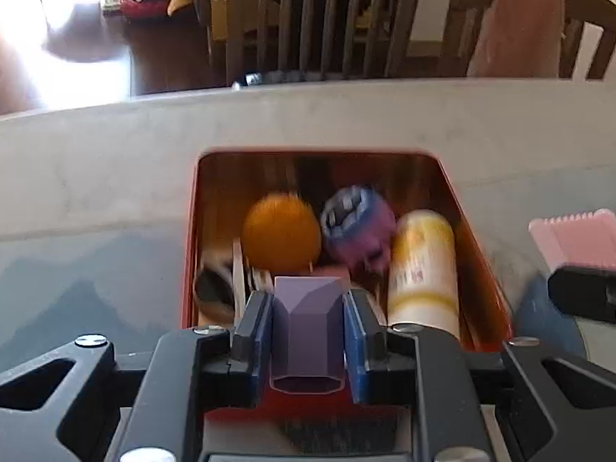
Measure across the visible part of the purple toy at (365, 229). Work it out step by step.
True size ≈ 5.2 cm
Opposite edges: (320, 220), (393, 236)
Size in the image = √((393 − 320)² + (236 − 220)²) = 75 px
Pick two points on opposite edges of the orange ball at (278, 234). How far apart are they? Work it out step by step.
True size ≈ 5.2 cm
Opposite edges: (241, 234), (320, 234)
Size in the image = 320 − 241 = 79 px
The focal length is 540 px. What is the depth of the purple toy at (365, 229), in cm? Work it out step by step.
Depth = focal length × true size ÷ size in the image = 540 × 5.2 ÷ 75 = 37.4 cm
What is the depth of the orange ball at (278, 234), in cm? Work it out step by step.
Depth = focal length × true size ÷ size in the image = 540 × 5.2 ÷ 79 = 35.5 cm
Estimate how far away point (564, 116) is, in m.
0.60
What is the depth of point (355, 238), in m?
0.35
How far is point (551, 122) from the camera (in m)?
0.59
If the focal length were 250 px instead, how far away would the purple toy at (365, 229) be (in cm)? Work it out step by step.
Depth = focal length × true size ÷ size in the image = 250 × 5.2 ÷ 75 = 17.3 cm
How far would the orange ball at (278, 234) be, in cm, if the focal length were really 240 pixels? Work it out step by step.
Depth = focal length × true size ÷ size in the image = 240 × 5.2 ÷ 79 = 15.8 cm
